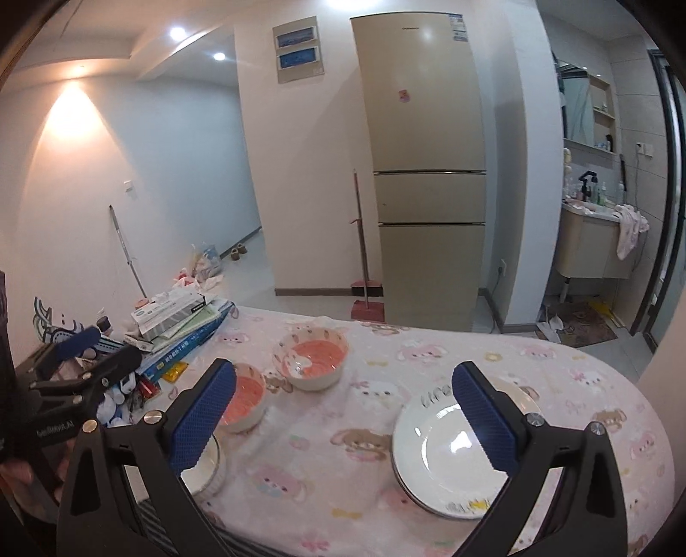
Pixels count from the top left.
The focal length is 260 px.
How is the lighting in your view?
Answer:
The room is lit by ceiling lights, with a bright glow on the left wall and a glare spot on the white plate.
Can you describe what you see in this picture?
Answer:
Between my gripper's jaws I see a table with a pink cartoon-animal cloth holding bowls, plates and a pile of clutter, with a tall fridge, brooms and a washroom sink area in the background.
distance from the fridge at (422, 171) to pixel (308, 107)? I need it in feet.
Answer:
3.0 feet
